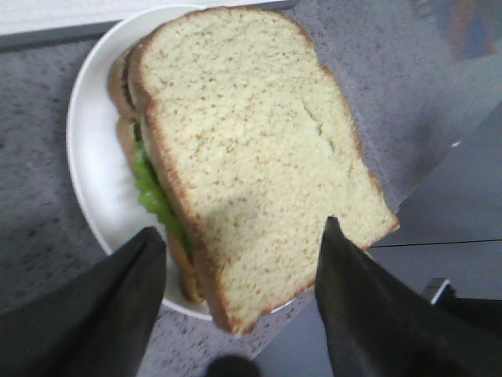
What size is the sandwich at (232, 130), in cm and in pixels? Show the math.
Actual size: about 14.1 cm
Opposite edges: (179, 18), (308, 287)
Size in the image = sqrt((308 - 179)^2 + (287 - 18)^2) = 298 px
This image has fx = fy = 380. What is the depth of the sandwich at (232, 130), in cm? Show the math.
Distance = focal length * actual size / size in the image = 380 * 14.1 / 298 = 18.0 cm
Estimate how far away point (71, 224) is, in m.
0.184
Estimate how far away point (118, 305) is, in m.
0.081
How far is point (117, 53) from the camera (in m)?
0.196
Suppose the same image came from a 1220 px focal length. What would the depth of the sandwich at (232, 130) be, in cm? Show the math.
Distance = focal length * actual size / size in the image = 1220 * 14.1 / 298 = 57.7 cm
